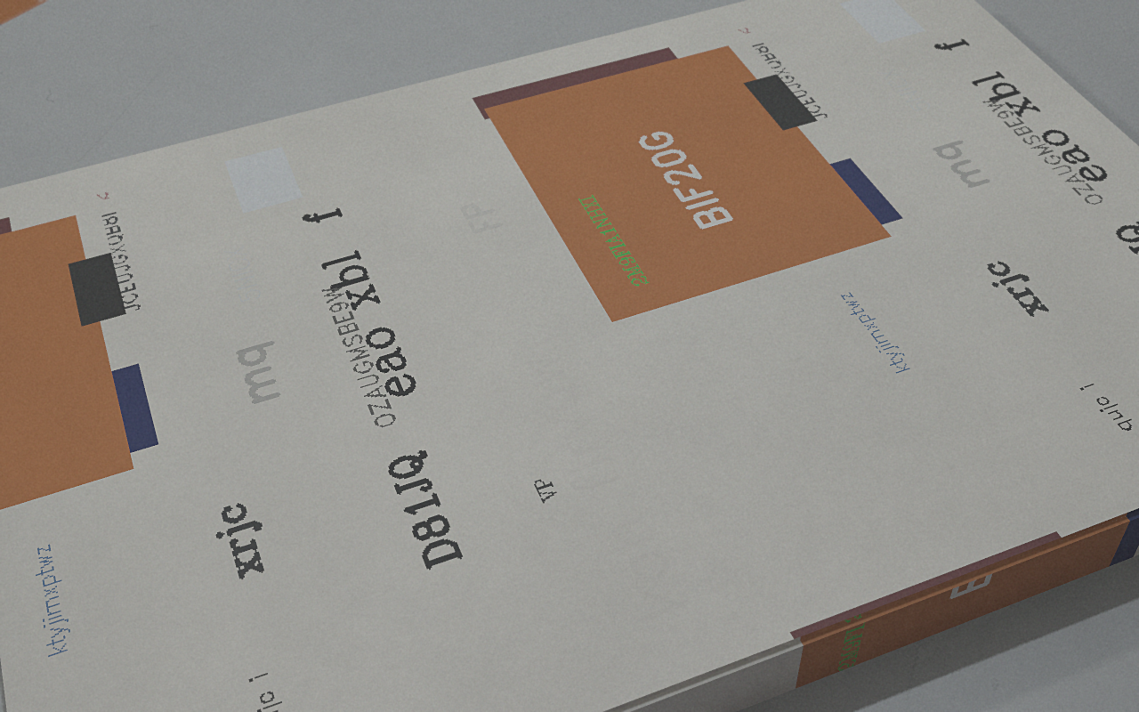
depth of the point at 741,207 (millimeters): 263
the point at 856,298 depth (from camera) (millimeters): 245
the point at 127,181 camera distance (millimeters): 274
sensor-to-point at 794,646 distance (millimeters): 198
